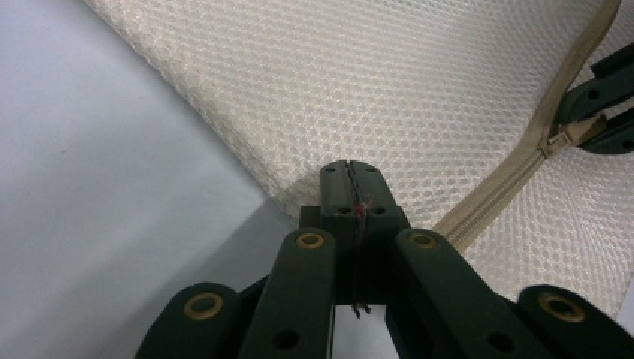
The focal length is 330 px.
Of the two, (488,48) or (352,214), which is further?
(488,48)

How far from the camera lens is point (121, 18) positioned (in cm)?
10.4

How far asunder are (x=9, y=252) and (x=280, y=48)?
0.103 meters

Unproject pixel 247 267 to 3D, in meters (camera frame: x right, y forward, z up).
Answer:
(-0.021, 0.099, -0.027)

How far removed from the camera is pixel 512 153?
13.6 cm

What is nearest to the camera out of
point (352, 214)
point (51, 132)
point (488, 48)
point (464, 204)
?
point (352, 214)

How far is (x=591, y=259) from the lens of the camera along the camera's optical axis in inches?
5.13

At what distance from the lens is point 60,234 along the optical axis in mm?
88

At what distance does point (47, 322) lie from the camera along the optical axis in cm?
8.1

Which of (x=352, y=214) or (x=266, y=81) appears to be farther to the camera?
(x=266, y=81)

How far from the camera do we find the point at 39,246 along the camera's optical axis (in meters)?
0.086

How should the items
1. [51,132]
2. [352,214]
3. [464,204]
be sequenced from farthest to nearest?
1. [464,204]
2. [51,132]
3. [352,214]

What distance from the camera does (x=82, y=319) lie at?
84 mm

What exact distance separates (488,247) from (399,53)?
8.6 cm

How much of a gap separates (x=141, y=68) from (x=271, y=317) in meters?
0.098

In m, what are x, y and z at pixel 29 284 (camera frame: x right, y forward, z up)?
(-0.074, 0.083, -0.027)

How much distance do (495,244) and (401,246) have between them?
7.0 centimetres

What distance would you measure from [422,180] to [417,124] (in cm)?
2.3

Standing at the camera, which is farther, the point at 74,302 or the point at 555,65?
the point at 555,65

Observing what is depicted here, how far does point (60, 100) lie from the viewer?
0.324 feet

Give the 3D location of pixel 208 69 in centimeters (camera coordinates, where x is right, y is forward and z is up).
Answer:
(-3.7, 11.0, 3.8)

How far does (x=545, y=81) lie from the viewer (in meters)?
0.157

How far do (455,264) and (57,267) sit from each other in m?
0.098
